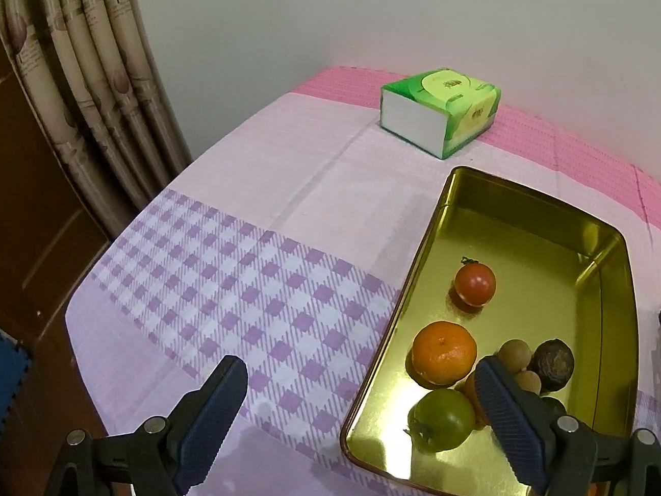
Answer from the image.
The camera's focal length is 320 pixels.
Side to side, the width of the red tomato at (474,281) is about 3.0 centimetres.
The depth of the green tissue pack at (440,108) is 28.2 centimetres.
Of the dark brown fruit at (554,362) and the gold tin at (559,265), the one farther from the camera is the gold tin.
